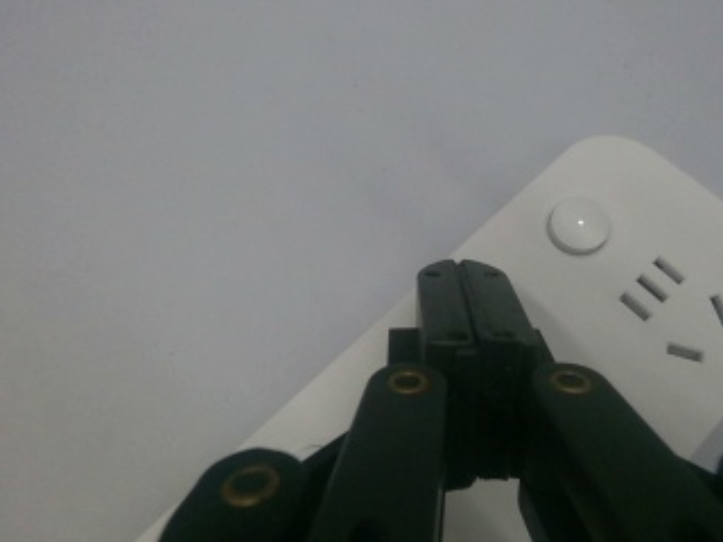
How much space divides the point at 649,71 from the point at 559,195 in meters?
0.090

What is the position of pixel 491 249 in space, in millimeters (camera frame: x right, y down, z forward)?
(32, -5, 117)

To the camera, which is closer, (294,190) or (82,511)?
(82,511)

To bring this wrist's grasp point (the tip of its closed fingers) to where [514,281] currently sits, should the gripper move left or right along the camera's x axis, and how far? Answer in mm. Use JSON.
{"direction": "right", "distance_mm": 17}

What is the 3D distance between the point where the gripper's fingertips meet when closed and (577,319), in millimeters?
31

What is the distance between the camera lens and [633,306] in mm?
107

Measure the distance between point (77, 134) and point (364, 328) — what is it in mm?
126

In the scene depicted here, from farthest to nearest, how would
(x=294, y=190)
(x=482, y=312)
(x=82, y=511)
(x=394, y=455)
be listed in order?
(x=294, y=190) → (x=82, y=511) → (x=482, y=312) → (x=394, y=455)

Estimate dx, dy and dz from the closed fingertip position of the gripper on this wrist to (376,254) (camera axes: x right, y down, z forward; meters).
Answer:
(-0.014, -0.012, 0.042)

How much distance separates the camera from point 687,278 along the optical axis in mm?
108

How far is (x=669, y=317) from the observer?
0.346ft

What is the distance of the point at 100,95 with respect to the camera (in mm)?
188

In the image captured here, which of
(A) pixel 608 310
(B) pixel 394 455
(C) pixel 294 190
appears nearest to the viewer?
(B) pixel 394 455

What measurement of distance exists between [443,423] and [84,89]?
193mm

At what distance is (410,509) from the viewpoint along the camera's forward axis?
0.153 feet

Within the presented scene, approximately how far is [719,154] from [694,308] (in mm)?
80

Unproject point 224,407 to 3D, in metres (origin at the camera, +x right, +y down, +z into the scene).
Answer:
(-0.038, 0.039, 0.142)

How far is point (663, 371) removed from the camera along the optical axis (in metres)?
0.102

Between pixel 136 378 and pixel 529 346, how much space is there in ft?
0.398

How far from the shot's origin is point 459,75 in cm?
17.5

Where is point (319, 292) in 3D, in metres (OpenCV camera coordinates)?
(-0.012, 0.007, 0.151)

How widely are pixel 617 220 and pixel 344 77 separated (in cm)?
11.1

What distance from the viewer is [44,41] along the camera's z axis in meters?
0.201

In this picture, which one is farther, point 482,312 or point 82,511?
point 82,511

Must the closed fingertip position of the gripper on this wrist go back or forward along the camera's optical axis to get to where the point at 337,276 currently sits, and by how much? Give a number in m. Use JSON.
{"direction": "forward", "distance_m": 0.041}

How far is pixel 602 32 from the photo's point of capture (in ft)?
0.577

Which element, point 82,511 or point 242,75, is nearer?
point 82,511
